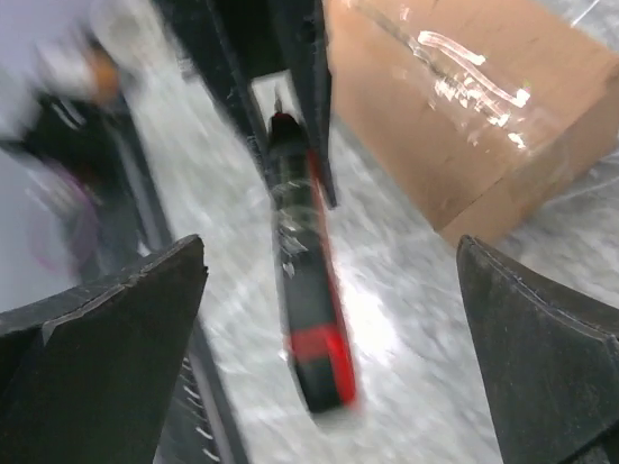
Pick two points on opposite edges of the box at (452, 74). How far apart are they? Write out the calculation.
Physical size ≈ 16.0 cm
Edge pixels: (367, 147), (536, 3)
Size in pixels = sqrt((536 - 367)^2 + (147 - 3)^2) = 222 px
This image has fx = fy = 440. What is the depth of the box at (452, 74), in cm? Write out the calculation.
Depth = focal length * physical size / size in pixels = 440 * 16.0 / 222 = 31.7 cm
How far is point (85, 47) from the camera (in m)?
0.810
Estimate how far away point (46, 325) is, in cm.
7.4
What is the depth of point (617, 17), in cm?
39.4
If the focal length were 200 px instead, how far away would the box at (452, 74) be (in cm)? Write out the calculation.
Depth = focal length * physical size / size in pixels = 200 * 16.0 / 222 = 14.4 cm
